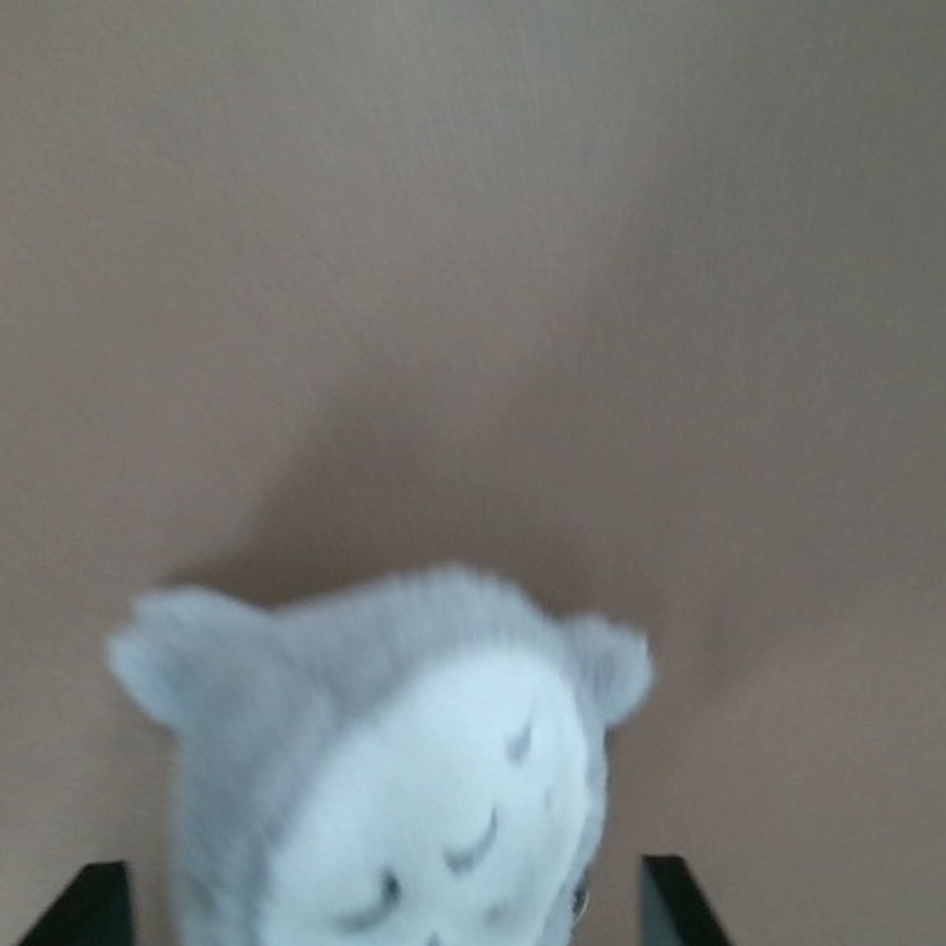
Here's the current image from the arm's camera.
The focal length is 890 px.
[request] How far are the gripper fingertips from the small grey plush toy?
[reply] Measured from the fingertips, the small grey plush toy is 3.2 cm away.
